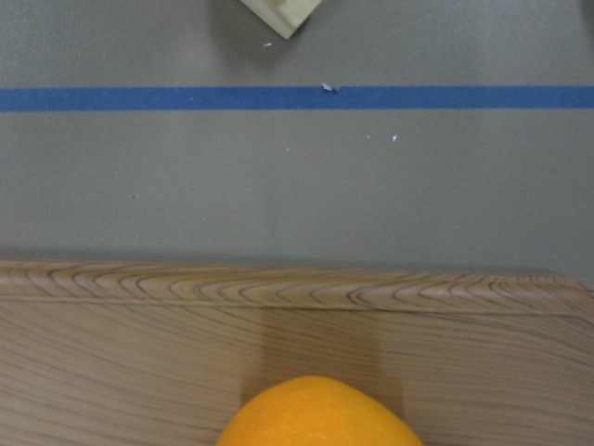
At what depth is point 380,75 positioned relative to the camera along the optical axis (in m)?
0.189

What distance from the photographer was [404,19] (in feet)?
0.625

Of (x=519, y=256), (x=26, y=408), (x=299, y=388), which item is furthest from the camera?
(x=519, y=256)

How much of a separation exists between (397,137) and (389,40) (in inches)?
1.70

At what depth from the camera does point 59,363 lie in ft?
0.537

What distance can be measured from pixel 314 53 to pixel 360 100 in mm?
29

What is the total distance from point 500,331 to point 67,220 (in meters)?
0.183

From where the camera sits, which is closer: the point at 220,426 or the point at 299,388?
the point at 299,388

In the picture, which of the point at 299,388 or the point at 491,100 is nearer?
the point at 299,388

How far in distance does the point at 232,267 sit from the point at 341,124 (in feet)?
0.252

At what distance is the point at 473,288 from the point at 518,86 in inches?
3.65

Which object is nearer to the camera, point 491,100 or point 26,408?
point 26,408

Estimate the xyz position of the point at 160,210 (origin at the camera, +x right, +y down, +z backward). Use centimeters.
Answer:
(-5.8, -0.6, -18.3)

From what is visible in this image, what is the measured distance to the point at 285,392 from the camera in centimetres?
13.7

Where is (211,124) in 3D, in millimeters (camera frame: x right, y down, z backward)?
(-37, -43, -185)

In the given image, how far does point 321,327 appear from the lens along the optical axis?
16.8cm

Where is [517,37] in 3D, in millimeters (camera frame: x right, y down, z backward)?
(98, -84, -192)

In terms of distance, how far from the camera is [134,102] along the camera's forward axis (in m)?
0.185

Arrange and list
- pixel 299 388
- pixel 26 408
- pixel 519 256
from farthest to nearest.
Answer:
pixel 519 256 → pixel 26 408 → pixel 299 388

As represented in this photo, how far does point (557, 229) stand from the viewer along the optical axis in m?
0.188

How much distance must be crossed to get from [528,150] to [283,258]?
0.118m

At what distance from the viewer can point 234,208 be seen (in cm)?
18.4

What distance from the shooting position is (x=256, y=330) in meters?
0.167
